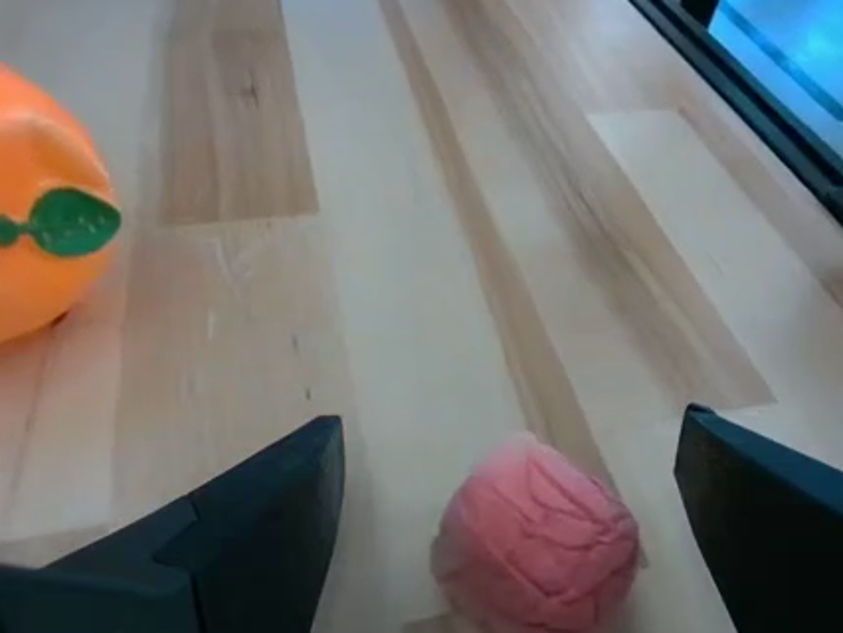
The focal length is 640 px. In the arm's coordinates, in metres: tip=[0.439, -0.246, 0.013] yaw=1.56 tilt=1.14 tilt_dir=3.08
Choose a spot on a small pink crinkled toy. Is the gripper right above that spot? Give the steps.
Small pink crinkled toy: at (535, 546)
Spot straight below the gripper: (506, 441)
Error right in the picture: about 0.001 m
Error up in the picture: about -0.023 m
Picture right, in the arm's axes = (cos(yaw), sin(yaw)) = (cos(1.56), sin(1.56)) = (0.011, 1.000)
Picture up, in the arm's axes = (-sin(yaw), cos(yaw)) = (-1.000, 0.011)
Move = error right * picture right + error up * picture up = 0.001 * (0.011, 1.000) + (-0.023) * (-1.000, 0.011) = (0.023, 0.001) m
Goal = tip + move = (0.439, -0.246) + (0.023, 0.001) = (0.462, -0.245) m
Distance to move = sqrt(0.023^2 + 0.001^2) = 0.023 m
Lined up (within 0.02 m)? 0.023 >= 0.02, so no
